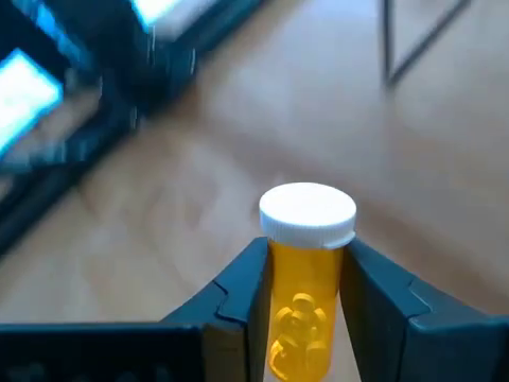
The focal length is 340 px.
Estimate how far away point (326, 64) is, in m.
0.407
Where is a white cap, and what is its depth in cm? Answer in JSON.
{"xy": [308, 210], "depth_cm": 9.2}
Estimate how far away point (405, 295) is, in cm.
6.8
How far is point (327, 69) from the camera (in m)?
0.402
